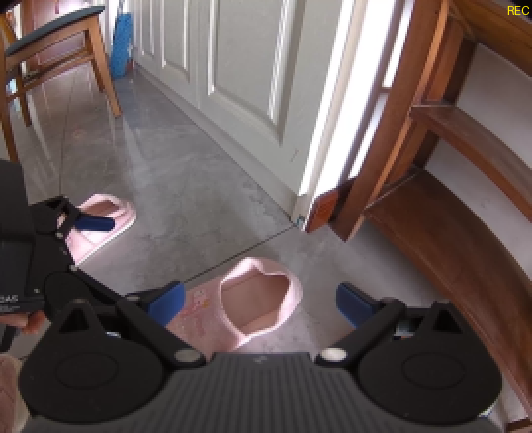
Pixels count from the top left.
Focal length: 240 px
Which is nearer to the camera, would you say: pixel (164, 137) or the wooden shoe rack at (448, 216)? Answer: wooden shoe rack at (448, 216)
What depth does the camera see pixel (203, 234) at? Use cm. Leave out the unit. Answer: 47.1
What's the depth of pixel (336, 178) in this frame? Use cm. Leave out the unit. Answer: 39.4
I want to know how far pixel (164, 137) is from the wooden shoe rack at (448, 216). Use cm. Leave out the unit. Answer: 79.7
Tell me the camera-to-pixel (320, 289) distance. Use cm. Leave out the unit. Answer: 41.3
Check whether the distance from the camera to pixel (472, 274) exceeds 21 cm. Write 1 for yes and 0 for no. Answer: 1
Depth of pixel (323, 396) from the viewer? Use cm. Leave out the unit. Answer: 4.2
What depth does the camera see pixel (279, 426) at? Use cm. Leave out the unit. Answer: 3.5
